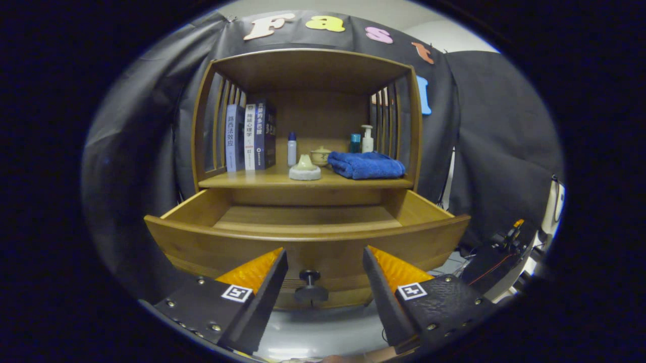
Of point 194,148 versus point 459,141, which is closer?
point 194,148

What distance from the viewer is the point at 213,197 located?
36.3 centimetres

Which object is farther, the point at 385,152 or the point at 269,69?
the point at 385,152

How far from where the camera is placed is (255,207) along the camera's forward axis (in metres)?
0.490

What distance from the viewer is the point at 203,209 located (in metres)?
0.308

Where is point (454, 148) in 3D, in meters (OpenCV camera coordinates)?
(0.888, -0.312, 0.867)

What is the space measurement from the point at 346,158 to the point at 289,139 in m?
0.261

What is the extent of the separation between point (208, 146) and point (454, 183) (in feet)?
4.875

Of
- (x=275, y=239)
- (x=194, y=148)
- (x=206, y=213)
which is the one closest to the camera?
(x=275, y=239)

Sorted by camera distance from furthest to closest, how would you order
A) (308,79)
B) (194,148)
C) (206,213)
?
(308,79), (206,213), (194,148)

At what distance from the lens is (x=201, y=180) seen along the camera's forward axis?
32.6 centimetres

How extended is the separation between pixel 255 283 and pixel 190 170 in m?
0.755

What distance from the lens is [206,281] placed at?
6.3 cm

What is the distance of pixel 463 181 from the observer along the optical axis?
0.867 meters

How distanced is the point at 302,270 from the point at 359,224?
0.265m

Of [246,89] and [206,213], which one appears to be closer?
[206,213]

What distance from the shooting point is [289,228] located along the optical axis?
0.388 m

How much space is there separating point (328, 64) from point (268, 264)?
544 millimetres

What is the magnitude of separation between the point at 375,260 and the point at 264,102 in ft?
1.853

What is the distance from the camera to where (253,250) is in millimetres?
163

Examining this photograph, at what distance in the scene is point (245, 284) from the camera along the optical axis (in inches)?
3.05

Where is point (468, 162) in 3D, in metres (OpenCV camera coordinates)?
(0.954, -0.198, 0.803)

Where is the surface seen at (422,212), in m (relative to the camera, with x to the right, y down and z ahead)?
(0.212, 0.062, 0.321)
